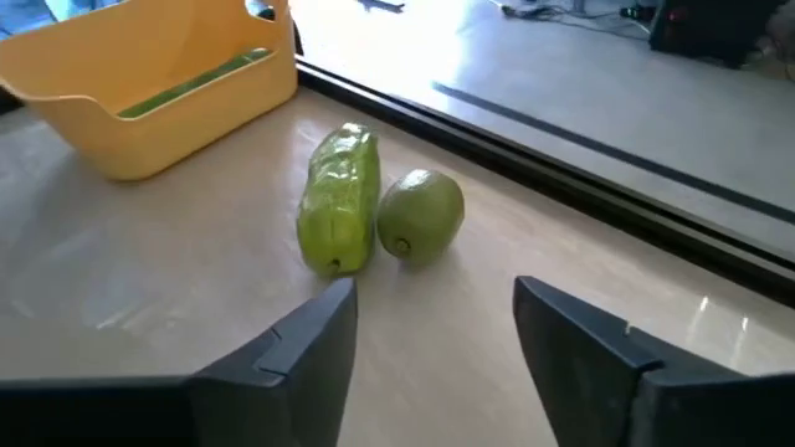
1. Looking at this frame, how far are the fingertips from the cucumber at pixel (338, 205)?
about 5.0 inches
